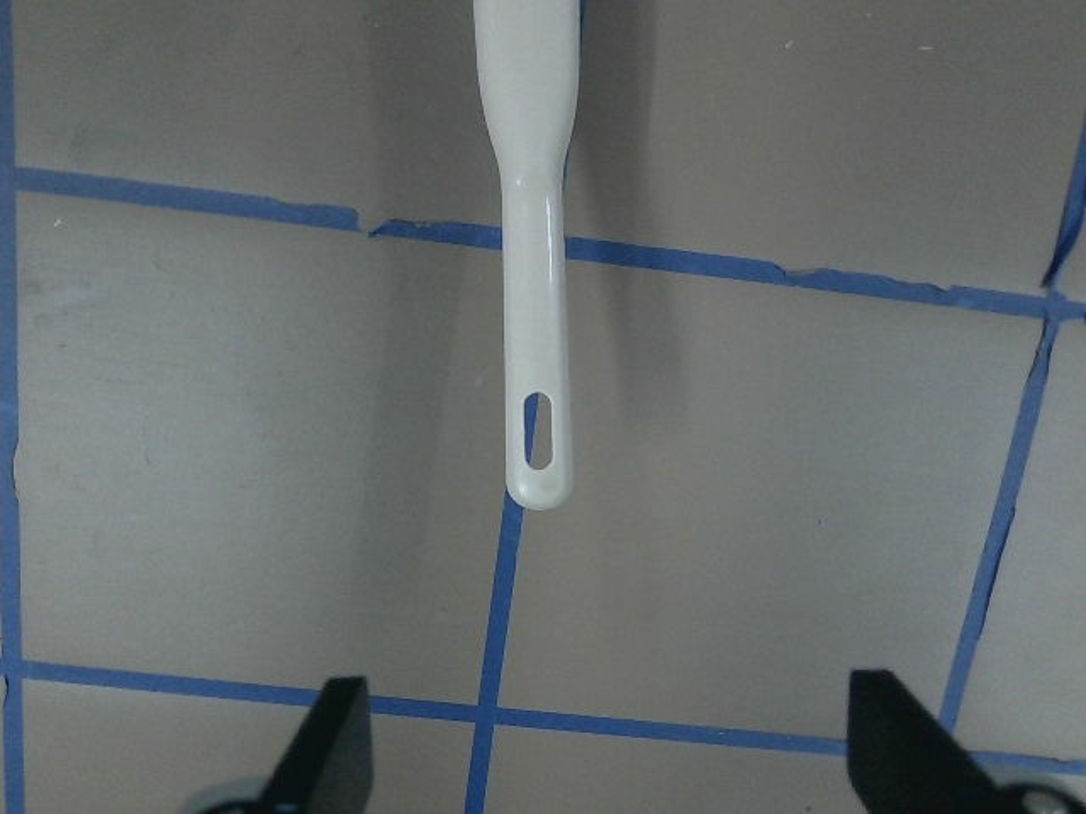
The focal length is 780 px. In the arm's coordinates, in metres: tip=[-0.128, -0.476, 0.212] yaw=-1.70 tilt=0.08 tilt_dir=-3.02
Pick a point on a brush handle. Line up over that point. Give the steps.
Brush handle: at (526, 38)
Spot straight below the gripper: (564, 452)
Gap right in the picture ~ -0.014 m
Gap up in the picture ~ 0.170 m
Picture right, in the arm's axes = (cos(yaw), sin(yaw)) = (cos(-1.70), sin(-1.70)) = (-0.129, -0.992)
Picture up, in the arm's axes = (-sin(yaw), cos(yaw)) = (0.992, -0.129)
Move = gap right * picture right + gap up * picture up = -0.014 * (-0.129, -0.992) + 0.170 * (0.992, -0.129) = (0.170, -0.008) m
Target = tip + move = (-0.128, -0.476) + (0.170, -0.008) = (0.042, -0.484) m
Length of the move = sqrt(0.170**2 + (-0.008)**2) = 0.170 m
Lined up before the move (within 0.02 m)? 0.170 >= 0.02, so no
